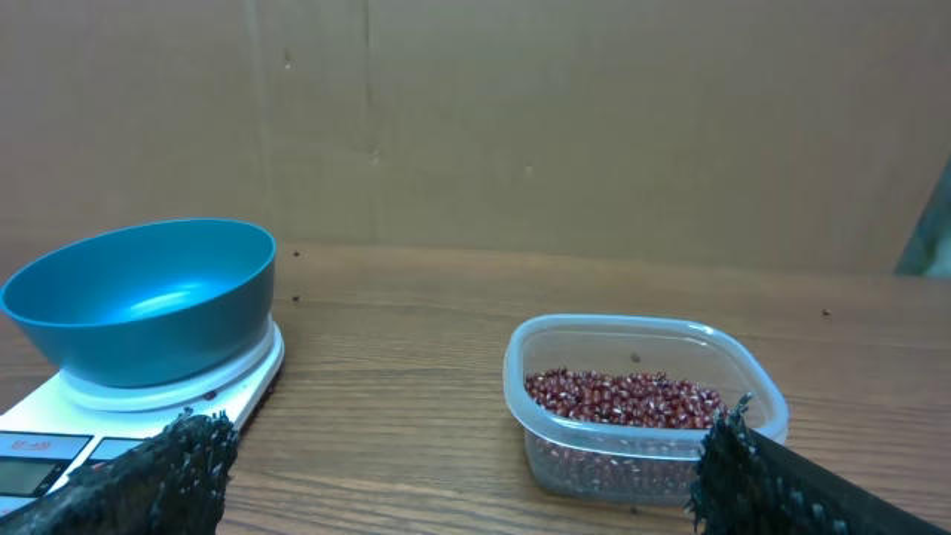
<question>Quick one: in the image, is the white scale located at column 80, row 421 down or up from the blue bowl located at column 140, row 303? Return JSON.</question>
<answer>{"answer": "down"}</answer>
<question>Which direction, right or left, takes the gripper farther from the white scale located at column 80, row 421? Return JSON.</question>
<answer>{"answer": "right"}</answer>
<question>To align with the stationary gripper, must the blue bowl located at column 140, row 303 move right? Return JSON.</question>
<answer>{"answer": true}</answer>
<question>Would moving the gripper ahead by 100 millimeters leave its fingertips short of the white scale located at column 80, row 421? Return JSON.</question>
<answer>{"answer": true}</answer>
